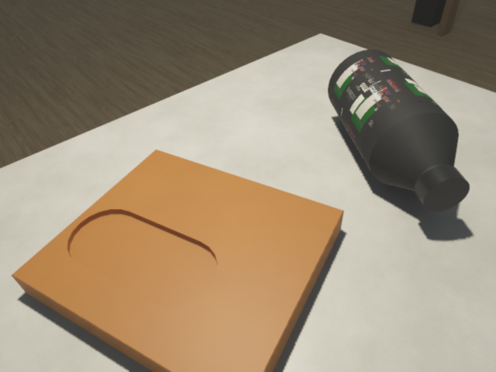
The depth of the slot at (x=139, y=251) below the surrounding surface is 0.4 centimeters.
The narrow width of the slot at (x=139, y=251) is 4.9 centimeters.
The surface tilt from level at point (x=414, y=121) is 36°.
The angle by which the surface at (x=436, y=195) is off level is 90°.
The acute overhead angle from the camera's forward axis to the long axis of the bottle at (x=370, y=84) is 5°.
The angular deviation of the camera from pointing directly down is 47°.
